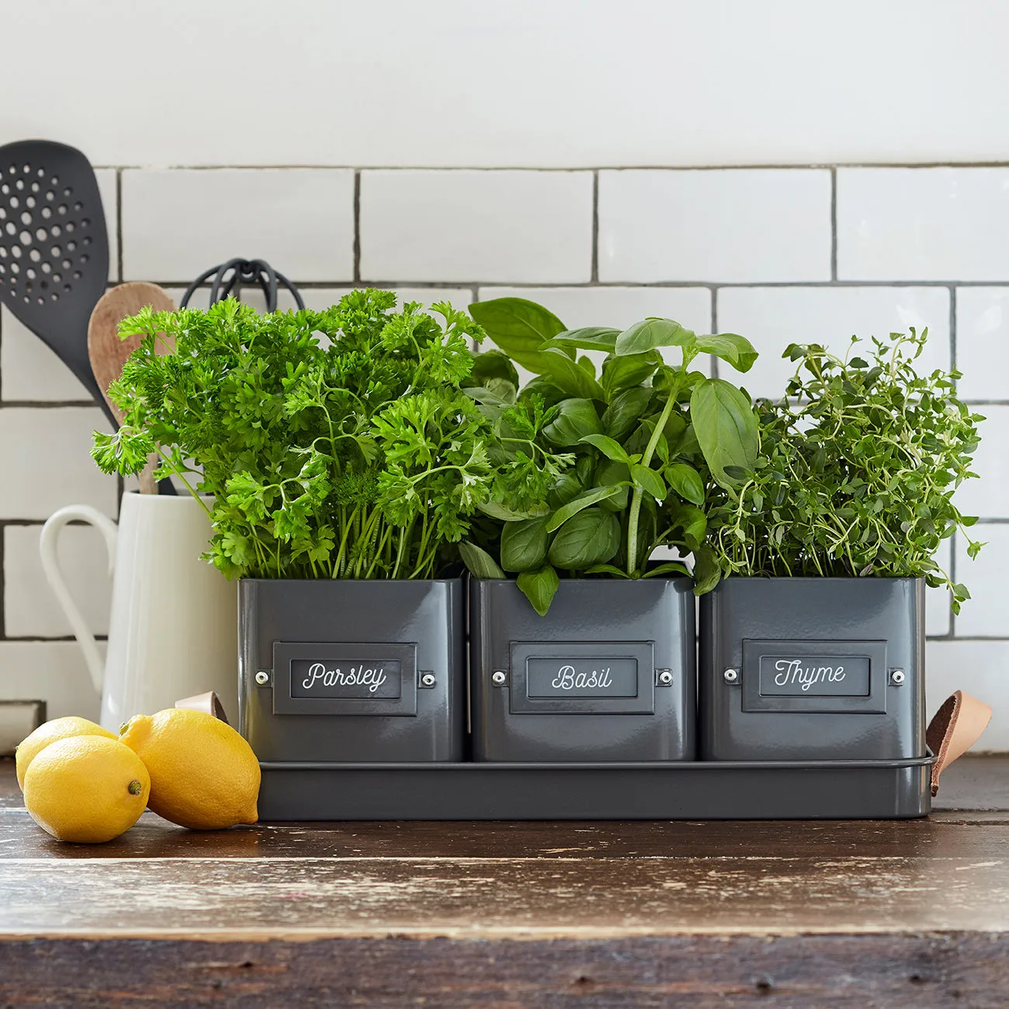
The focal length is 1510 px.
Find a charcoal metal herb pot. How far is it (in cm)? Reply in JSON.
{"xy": [353, 669], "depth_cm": 79.6}
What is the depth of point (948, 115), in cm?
101.1
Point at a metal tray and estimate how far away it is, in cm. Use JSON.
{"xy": [598, 790], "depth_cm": 80.7}
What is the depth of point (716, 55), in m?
1.01
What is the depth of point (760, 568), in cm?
83.0
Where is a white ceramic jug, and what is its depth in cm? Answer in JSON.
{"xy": [154, 606], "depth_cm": 90.2}
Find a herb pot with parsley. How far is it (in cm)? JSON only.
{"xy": [324, 508], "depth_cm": 79.1}
